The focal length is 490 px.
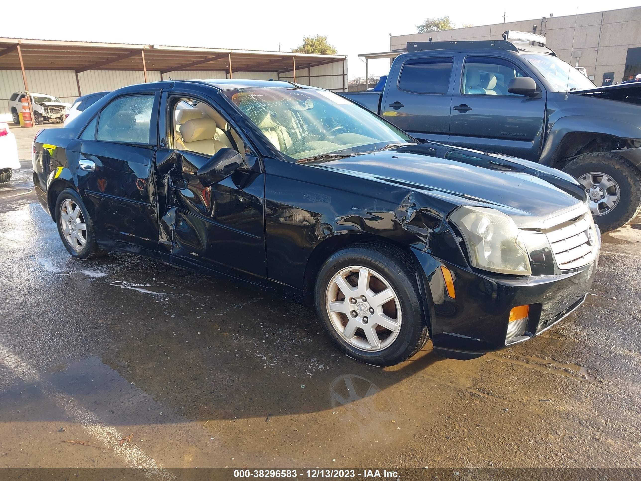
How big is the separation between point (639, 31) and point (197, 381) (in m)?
37.9

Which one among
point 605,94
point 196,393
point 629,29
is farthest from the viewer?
point 629,29

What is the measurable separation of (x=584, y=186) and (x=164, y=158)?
14.7ft

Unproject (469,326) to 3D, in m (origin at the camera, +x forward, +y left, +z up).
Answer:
(2.49, -0.76, -0.44)

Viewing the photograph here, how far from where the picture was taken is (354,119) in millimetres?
4004

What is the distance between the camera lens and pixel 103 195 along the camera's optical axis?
4.16m

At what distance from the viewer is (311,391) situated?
2688 millimetres

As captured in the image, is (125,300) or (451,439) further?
(125,300)

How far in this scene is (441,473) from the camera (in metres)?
2.11

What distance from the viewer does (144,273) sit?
4527 millimetres

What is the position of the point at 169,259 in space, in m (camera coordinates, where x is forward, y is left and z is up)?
(3.82, 1.19, -0.15)

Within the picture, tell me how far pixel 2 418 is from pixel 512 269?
273 centimetres

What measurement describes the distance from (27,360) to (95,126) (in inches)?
86.5

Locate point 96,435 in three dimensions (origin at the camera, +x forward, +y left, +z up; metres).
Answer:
(2.38, 1.10, -0.96)

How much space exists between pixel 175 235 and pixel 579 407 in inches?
112

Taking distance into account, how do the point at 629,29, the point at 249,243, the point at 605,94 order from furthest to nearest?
the point at 629,29, the point at 605,94, the point at 249,243

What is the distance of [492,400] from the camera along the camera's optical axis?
260 centimetres

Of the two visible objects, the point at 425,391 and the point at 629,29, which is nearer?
the point at 425,391

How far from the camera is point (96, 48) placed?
89.1 feet

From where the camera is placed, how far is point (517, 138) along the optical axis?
5668 millimetres

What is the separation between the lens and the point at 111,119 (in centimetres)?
425

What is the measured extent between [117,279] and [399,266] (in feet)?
9.43

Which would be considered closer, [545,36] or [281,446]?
[281,446]
